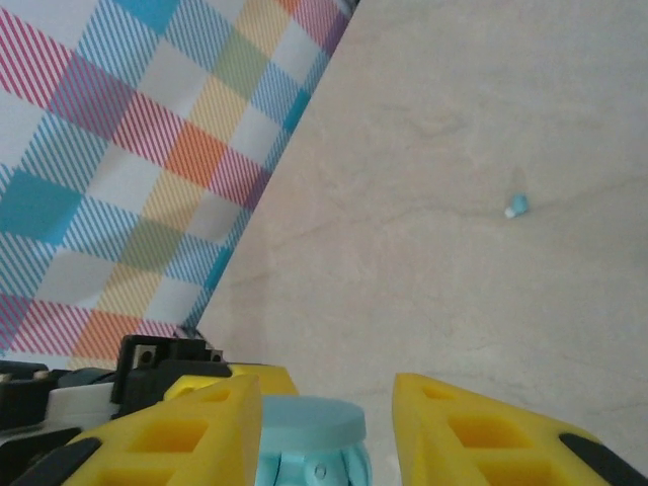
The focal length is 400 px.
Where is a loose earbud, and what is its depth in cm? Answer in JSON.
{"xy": [516, 206], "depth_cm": 41.9}
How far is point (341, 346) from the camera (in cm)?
51.9
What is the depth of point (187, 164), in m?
0.678
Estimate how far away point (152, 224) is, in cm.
67.0
